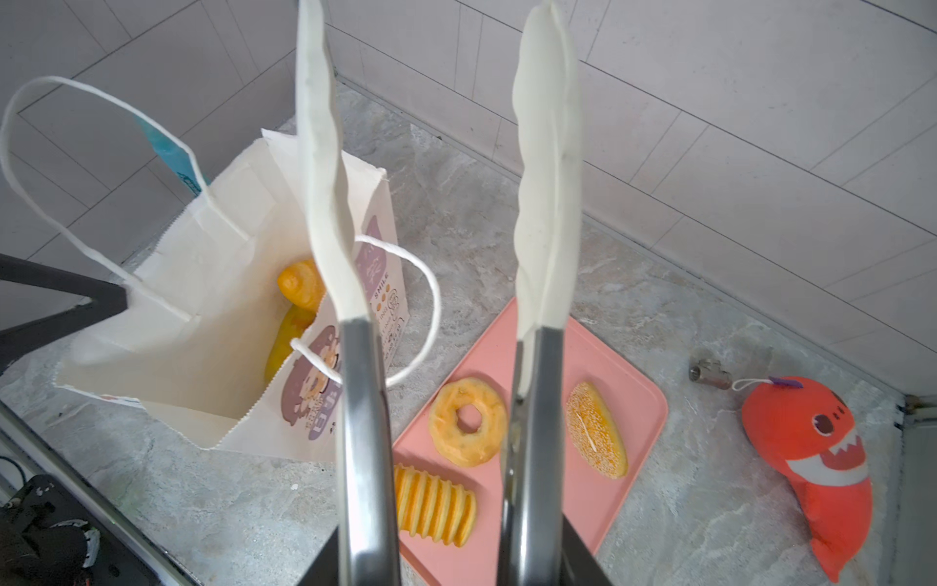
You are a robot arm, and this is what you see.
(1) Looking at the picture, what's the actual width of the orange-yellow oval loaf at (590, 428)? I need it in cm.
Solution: 5.5
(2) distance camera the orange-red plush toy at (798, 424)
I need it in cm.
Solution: 39.6
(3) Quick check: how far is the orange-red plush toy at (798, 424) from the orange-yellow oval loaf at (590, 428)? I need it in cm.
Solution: 24.8
